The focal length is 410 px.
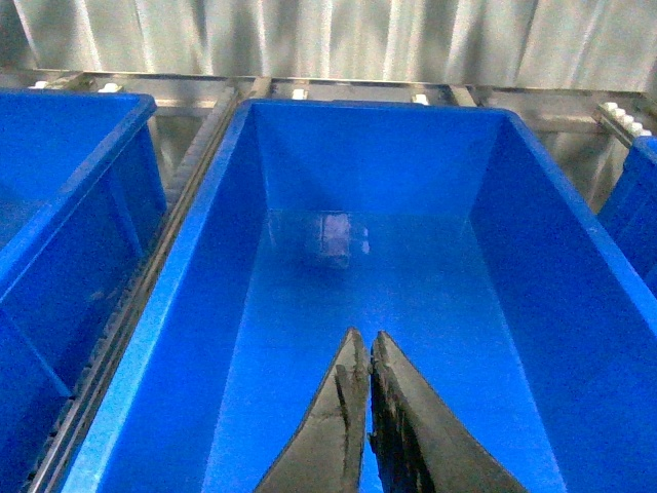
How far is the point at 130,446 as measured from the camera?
0.225m

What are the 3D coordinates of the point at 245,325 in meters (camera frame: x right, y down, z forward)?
(-0.095, 0.085, 0.477)

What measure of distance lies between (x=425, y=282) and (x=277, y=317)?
0.648 ft

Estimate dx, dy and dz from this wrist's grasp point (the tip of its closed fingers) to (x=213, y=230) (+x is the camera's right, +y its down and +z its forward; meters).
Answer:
(-0.119, -0.042, 0.291)

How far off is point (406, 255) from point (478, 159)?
0.576ft

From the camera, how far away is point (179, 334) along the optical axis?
0.299 m

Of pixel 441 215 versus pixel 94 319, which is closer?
pixel 94 319

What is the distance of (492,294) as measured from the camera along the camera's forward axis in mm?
526

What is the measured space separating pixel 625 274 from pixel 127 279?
0.507 m

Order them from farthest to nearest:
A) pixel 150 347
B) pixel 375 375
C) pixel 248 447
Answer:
pixel 248 447 → pixel 150 347 → pixel 375 375

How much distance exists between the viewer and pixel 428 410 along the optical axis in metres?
0.072

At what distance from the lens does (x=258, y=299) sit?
50.8 centimetres

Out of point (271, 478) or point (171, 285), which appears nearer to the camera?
point (271, 478)

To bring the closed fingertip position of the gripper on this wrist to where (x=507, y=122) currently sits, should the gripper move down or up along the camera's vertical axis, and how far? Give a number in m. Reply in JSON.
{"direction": "up", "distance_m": 0.194}

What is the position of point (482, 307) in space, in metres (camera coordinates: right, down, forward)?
(0.193, 0.069, 0.508)

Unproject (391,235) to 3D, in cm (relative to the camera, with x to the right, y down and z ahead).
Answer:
(9.5, -2.5, 61.3)

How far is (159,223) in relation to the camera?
21.76 inches

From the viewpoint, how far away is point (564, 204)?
0.392 m

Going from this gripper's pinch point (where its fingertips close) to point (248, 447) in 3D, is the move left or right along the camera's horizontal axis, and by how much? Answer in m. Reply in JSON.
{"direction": "left", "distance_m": 0.079}

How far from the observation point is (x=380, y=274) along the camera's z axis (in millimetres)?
546

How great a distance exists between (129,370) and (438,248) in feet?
1.494

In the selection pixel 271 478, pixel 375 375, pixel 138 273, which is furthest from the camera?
pixel 138 273

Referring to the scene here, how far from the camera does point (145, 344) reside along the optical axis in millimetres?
254

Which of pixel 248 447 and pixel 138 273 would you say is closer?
pixel 248 447

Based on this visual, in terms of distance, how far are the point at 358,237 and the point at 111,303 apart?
335 millimetres

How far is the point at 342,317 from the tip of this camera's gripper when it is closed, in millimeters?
393

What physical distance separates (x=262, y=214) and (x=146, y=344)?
376 millimetres
